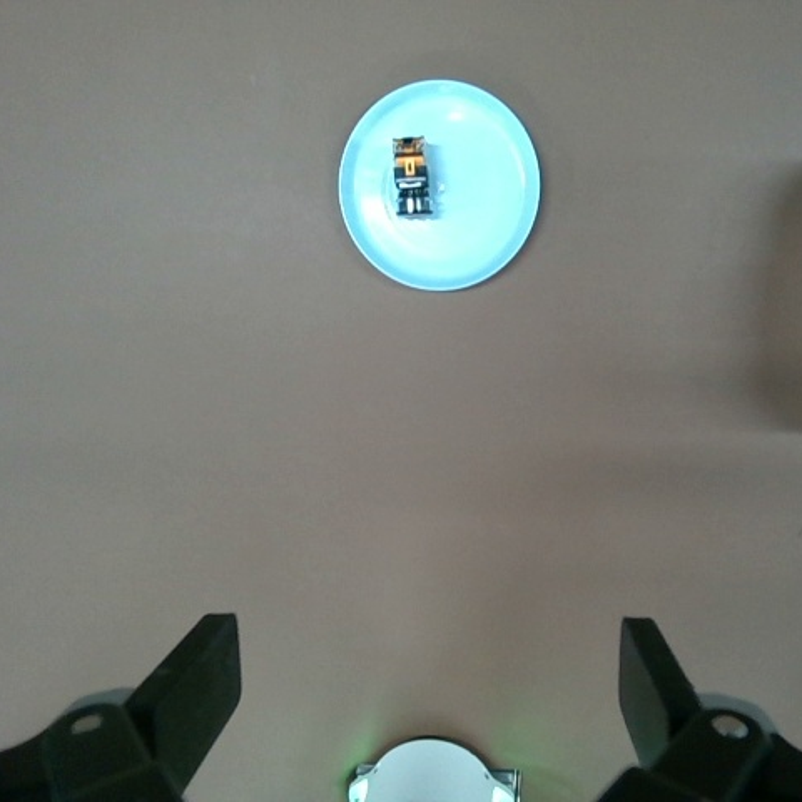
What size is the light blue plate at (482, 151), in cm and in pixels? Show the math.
Real size ≈ 18.6 cm
Edge pixels: (439, 81), (439, 289)
Size in the image = 289 - 81 = 208 px
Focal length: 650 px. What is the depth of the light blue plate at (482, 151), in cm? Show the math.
Depth = focal length × real size / size in the image = 650 × 18.6 / 208 = 58.1 cm
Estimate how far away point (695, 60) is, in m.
0.578
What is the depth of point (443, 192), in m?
0.603
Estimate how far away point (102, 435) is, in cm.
67.3
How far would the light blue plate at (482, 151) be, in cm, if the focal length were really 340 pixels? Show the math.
Depth = focal length × real size / size in the image = 340 × 18.6 / 208 = 30.4 cm
